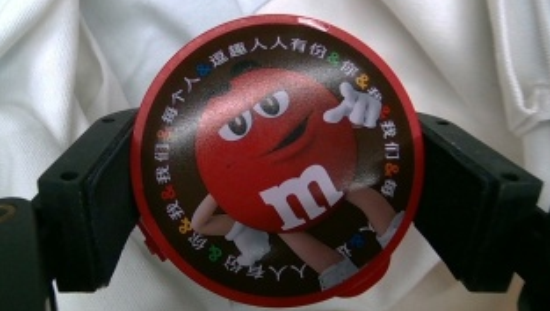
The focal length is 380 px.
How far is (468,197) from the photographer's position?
0.076m

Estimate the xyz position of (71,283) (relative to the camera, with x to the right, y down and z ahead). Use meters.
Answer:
(-0.038, 0.024, 0.069)

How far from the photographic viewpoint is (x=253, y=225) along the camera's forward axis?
7.3 cm

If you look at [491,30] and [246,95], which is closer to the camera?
[246,95]

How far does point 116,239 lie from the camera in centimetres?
7.5

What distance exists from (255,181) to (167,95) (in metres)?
0.024

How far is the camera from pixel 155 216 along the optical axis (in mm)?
73

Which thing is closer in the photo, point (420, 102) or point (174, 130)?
point (174, 130)

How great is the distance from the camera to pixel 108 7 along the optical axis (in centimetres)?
17.4

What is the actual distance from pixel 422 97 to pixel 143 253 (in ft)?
0.466

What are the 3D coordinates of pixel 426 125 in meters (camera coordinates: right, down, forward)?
(0.035, -0.007, 0.091)

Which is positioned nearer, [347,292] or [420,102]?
[347,292]

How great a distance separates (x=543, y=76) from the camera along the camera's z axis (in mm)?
133

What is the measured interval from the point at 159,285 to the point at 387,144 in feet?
0.277

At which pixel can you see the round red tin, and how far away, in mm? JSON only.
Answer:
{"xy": [278, 160], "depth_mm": 74}

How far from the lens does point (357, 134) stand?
0.076 m

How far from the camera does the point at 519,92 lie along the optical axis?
5.37 inches

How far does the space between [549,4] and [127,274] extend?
0.547 feet
